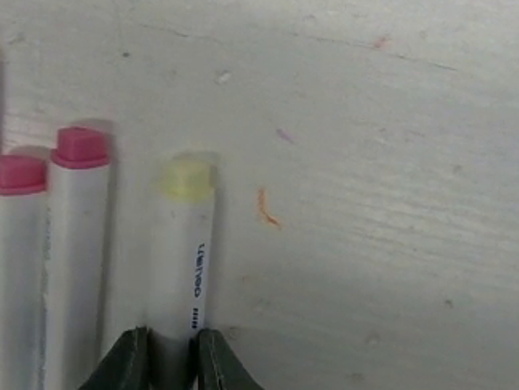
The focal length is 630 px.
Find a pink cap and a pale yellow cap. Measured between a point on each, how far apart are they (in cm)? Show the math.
Pink cap: pixel (82, 149), depth ≈ 13.5 cm
Pale yellow cap: pixel (186, 178), depth ≈ 13.4 cm
Difference in the image plane ≈ 2.3 cm
Depth difference = 13.5 - 13.4 = 0.1 cm
Total distance = √(difference in the image plane² + depth difference²) = √(2.3² + 0.1²) = 2.3 cm
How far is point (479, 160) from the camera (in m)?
0.131
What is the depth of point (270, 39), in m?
0.128
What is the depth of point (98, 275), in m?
0.145
